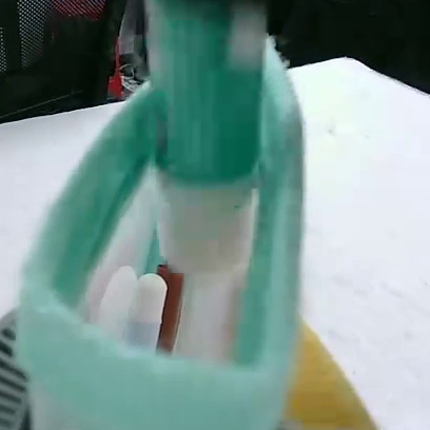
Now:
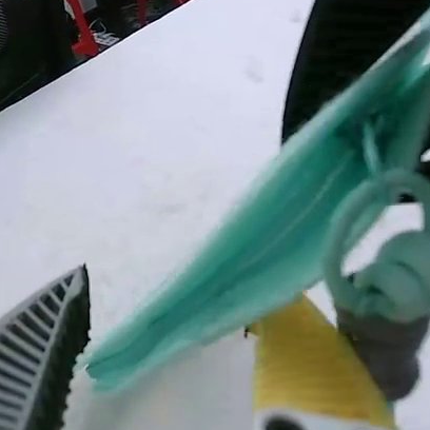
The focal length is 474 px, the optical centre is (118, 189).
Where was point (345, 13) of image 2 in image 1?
moved
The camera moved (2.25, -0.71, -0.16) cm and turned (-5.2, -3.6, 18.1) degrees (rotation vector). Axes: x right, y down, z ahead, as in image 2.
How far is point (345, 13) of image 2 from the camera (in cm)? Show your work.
Same point in image 1: it moved, so can't triangulate
Depth ≈ 9.9 cm
